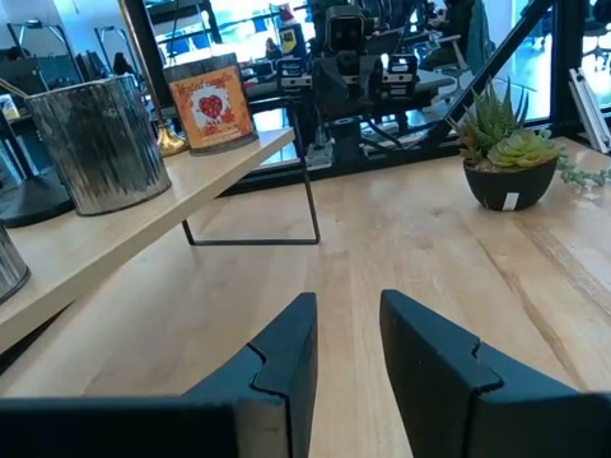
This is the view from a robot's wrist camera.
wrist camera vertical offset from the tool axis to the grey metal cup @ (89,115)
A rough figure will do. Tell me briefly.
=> Shift 37 millimetres up to line up.
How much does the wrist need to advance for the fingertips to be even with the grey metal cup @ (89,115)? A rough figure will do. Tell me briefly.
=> 185 millimetres.
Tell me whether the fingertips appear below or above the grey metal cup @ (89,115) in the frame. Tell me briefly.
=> The fingertips appear below the grey metal cup @ (89,115) in the frame.
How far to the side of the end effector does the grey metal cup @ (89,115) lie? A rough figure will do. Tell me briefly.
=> Best guess: 155 millimetres left.
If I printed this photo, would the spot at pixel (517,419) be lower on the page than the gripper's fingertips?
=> Yes.
